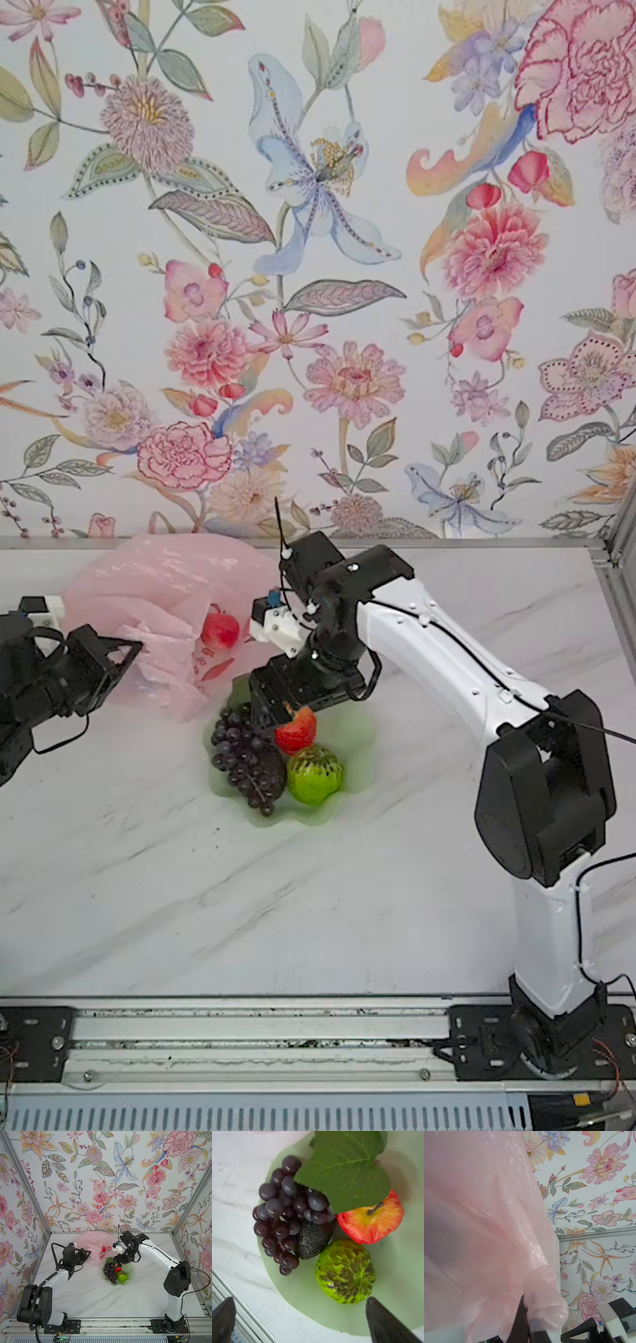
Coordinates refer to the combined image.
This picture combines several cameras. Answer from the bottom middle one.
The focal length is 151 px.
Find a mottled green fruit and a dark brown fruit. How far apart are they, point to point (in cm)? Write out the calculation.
Mottled green fruit: at (345, 1272), depth: about 16.6 cm
Dark brown fruit: at (313, 1239), depth: about 18.3 cm
Offset in the image plane: about 4.7 cm
Depth offset = 18.3 - 16.6 = 1.7 cm
Total distance = sqrt(offset in the image plane^2 + depth offset^2) = sqrt(4.7^2 + 1.7^2) = 5.0 cm
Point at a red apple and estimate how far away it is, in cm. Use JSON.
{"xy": [371, 1225], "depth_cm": 14.5}
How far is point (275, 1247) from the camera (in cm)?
17.7
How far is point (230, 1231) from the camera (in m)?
0.314
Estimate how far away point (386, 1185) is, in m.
0.123
